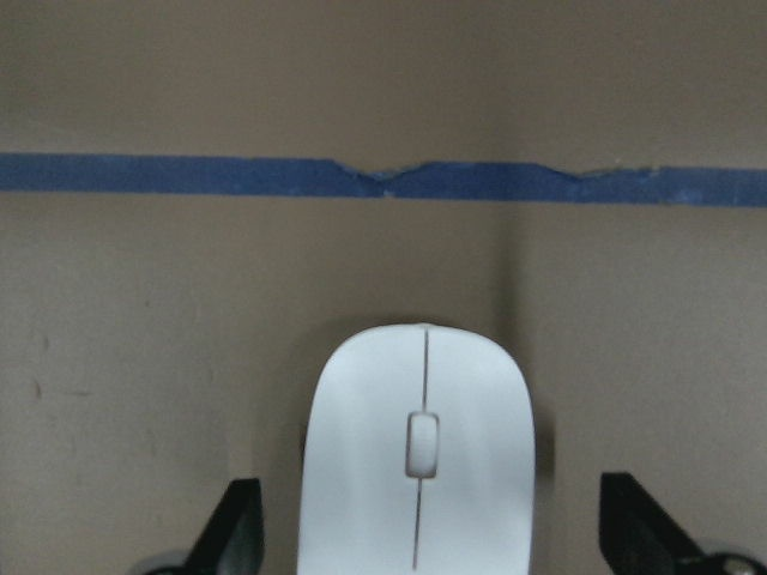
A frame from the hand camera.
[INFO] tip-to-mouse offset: 0.3 cm to the left, 1.4 cm up, 2.4 cm back
